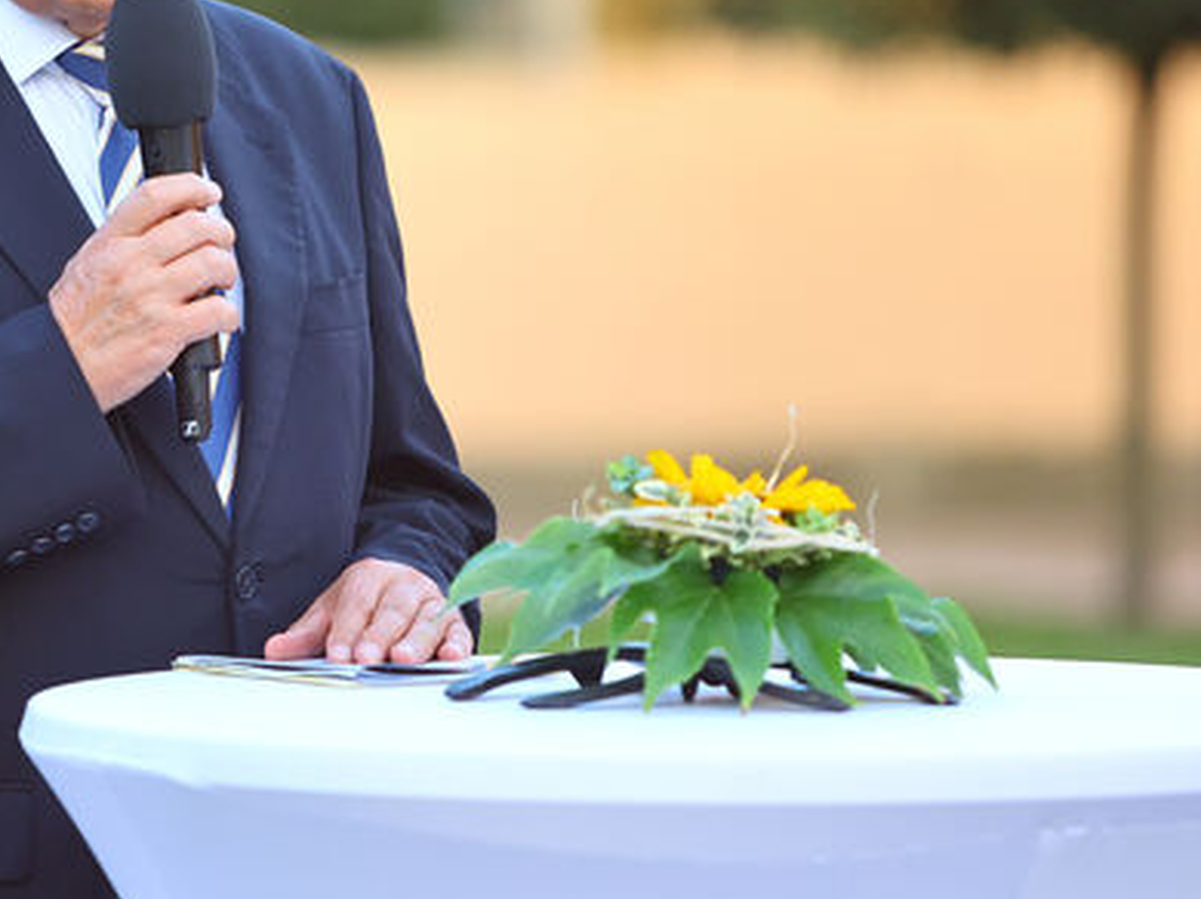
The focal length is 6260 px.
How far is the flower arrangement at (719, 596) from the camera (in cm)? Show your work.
Opposite edges: (452, 600), (956, 603)
Real size ≈ 35.7 cm
Apparent size = sqrt((956 - 452)^2 + (603 - 600)^2) = 504 px
Depth = focal length * real size / apparent size = 6260 * 35.7 / 504 = 443.4 cm
